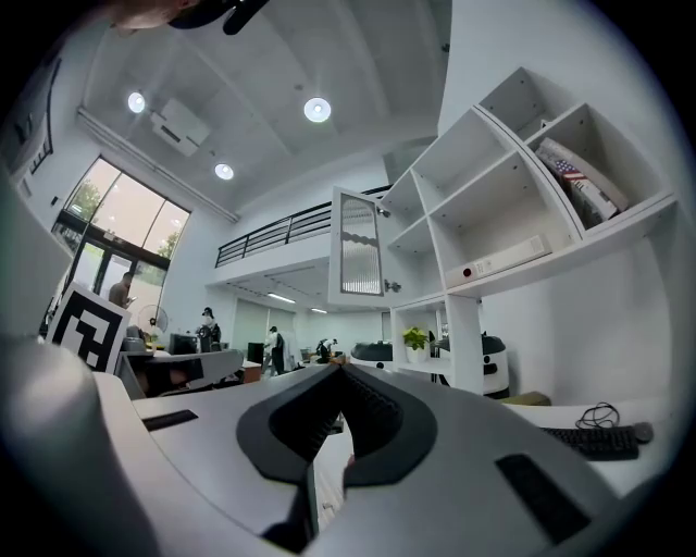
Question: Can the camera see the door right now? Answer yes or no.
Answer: yes

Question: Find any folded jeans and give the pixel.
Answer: not visible

